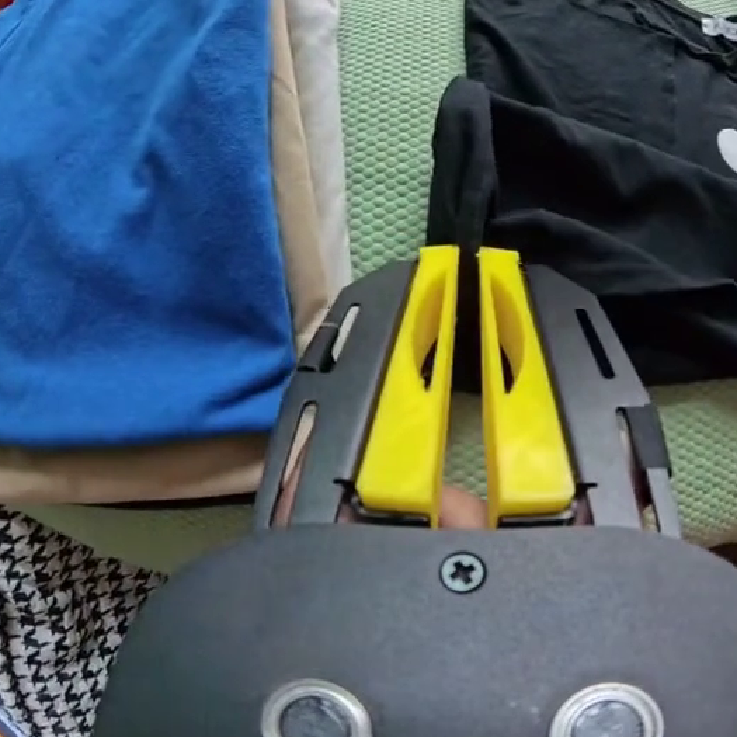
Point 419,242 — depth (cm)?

~18.4 centimeters

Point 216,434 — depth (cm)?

~13.9 centimeters

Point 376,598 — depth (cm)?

~5.4 centimeters

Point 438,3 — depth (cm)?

~19.3 centimeters

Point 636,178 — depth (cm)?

~15.7 centimeters

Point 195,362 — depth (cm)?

~14.1 centimeters

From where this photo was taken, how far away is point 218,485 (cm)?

~15.5 centimeters

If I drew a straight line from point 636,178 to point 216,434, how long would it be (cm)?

~23.1 centimeters

